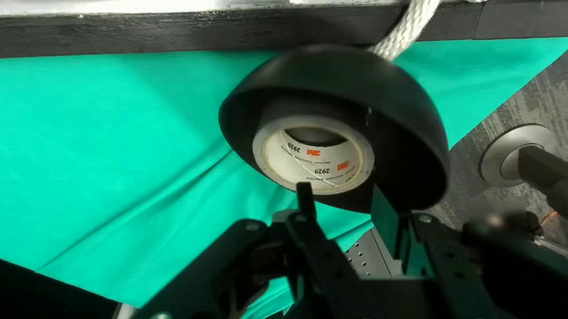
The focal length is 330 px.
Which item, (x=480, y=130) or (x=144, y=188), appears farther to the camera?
(x=480, y=130)

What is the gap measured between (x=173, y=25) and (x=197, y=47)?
0.067 ft

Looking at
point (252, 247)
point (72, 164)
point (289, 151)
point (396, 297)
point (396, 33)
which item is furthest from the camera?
point (72, 164)

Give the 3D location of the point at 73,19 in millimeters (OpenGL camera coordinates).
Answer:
(-143, 96, -220)

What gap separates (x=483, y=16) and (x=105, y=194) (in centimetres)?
35.6

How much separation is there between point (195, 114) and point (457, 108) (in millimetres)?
238

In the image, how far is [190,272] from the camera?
0.10 metres

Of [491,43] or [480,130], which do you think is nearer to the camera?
[491,43]

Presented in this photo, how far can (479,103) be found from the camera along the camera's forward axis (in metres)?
0.30

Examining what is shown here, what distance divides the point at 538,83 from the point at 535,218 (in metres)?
0.82

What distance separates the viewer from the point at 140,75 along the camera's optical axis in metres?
0.26

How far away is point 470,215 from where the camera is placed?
5.689 ft

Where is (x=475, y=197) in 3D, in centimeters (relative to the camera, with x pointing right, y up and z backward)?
(97.7, -18.5, -166.7)

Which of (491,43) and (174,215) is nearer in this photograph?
(491,43)

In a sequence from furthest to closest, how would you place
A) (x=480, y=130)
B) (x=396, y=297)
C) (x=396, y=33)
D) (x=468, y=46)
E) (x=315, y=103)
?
(x=480, y=130), (x=468, y=46), (x=396, y=33), (x=315, y=103), (x=396, y=297)

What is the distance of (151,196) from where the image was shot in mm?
317

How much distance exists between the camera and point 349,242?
35.5cm

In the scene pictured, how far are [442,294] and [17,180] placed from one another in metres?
0.36

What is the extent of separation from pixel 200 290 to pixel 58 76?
0.799 feet

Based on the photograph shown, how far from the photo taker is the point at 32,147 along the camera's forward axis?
282 mm

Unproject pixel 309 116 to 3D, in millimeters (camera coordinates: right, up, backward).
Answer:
(13, 23, -170)

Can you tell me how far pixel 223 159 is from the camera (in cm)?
30.2

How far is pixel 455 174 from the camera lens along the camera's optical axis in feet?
5.17
